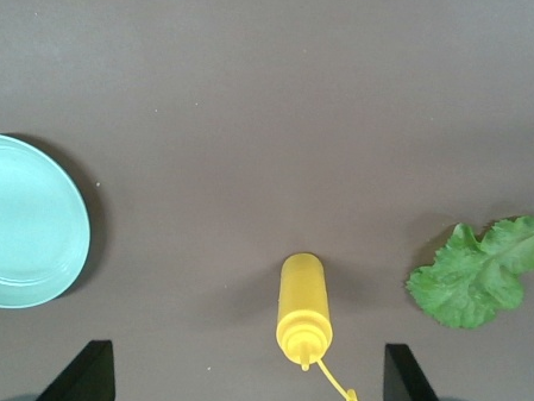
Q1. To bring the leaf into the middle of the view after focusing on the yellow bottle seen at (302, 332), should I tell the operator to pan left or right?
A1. right

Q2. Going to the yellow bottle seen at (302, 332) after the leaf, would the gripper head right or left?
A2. left

